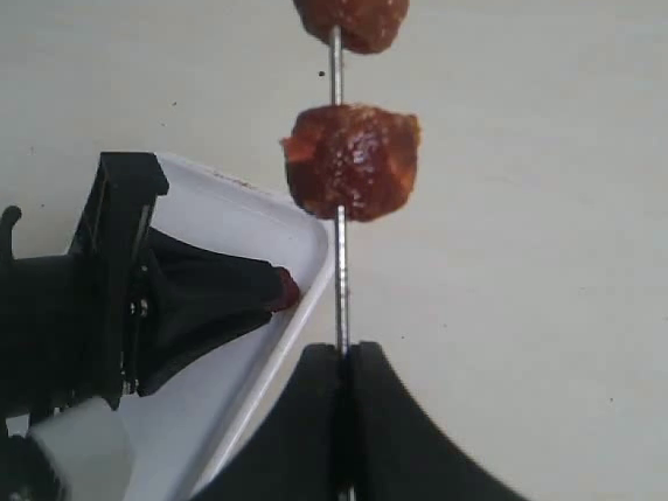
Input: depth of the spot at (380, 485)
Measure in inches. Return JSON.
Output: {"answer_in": 2.8}
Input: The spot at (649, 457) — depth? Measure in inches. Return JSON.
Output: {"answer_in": 8.5}
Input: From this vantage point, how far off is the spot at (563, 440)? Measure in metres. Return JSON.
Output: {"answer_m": 0.229}
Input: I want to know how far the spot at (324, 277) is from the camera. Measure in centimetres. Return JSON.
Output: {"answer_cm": 29.7}
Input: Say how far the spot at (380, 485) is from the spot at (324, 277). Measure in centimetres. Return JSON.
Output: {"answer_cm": 22.7}
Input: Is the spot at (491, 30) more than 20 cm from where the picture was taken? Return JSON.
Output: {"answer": true}
